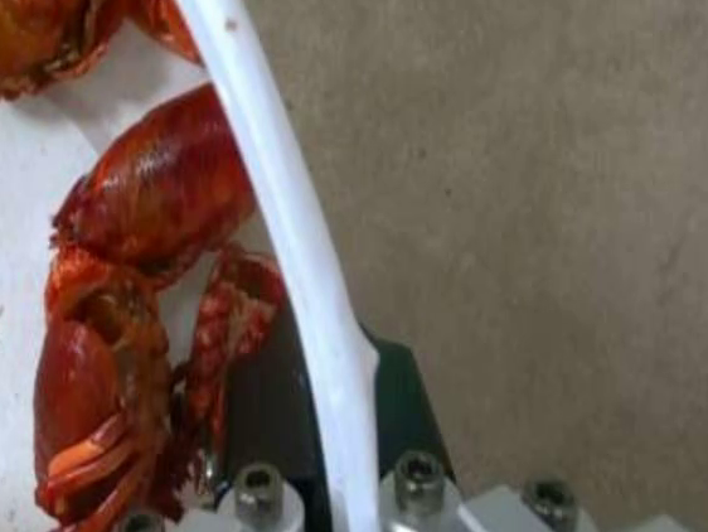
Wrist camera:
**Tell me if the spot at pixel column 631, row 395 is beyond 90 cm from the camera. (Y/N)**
N.

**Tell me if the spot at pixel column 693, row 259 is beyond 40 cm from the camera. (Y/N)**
Y.

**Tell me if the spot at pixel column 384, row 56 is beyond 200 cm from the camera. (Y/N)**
N.

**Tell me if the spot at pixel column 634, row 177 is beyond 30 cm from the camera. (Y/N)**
Y.

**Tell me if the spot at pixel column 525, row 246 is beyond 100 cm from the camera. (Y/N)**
N.

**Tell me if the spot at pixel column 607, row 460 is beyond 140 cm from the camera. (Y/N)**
N.

